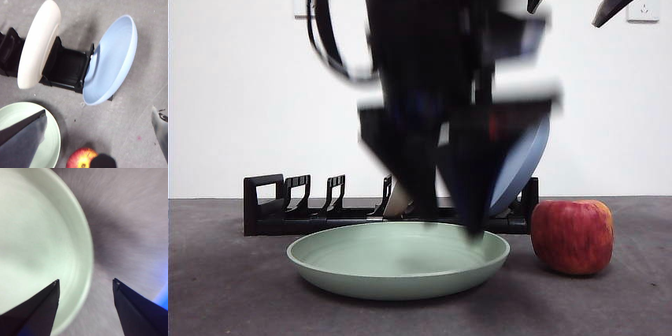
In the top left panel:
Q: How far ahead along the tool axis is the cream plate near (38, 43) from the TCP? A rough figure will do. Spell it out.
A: six inches
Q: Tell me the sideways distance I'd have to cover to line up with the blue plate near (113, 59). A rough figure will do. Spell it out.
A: right by one inch
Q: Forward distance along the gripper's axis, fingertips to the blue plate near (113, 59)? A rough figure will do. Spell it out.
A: nine inches
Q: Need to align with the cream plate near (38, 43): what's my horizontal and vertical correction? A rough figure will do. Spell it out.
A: left by four inches and up by two inches
